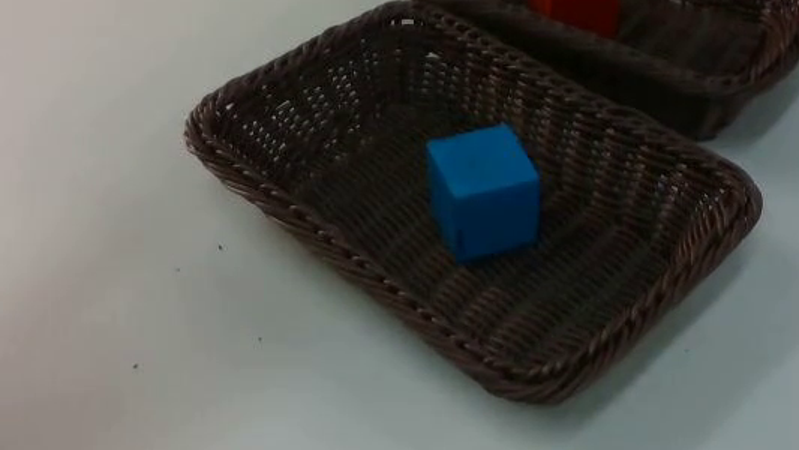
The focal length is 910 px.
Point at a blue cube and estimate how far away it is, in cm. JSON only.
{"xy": [484, 180], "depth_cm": 48.0}
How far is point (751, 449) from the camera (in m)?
0.443
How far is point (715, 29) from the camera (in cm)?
65.2
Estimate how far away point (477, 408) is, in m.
0.460
